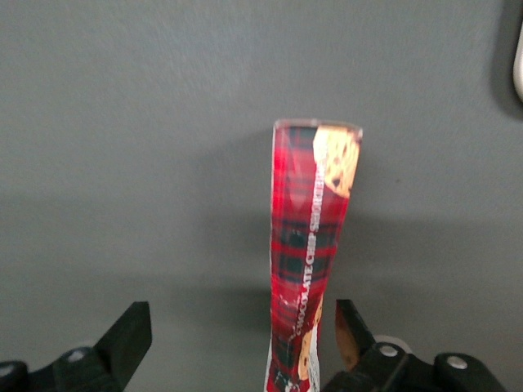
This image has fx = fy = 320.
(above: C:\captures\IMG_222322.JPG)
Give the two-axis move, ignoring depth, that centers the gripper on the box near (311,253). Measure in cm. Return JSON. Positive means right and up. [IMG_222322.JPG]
{"right_cm": 3.3, "up_cm": 3.3}
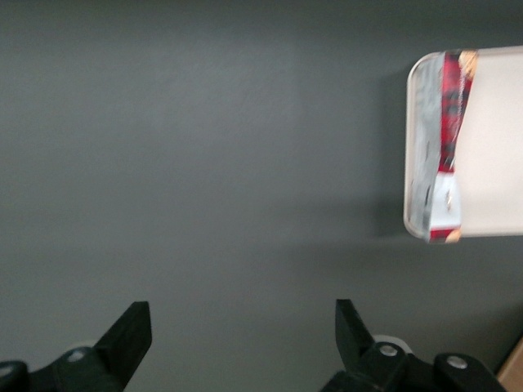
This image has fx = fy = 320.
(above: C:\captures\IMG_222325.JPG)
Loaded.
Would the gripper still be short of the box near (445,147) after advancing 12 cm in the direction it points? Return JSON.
{"answer": true}
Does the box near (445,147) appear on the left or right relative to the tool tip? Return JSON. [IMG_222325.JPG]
{"answer": "right"}
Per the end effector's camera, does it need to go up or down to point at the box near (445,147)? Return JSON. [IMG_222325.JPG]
{"answer": "up"}
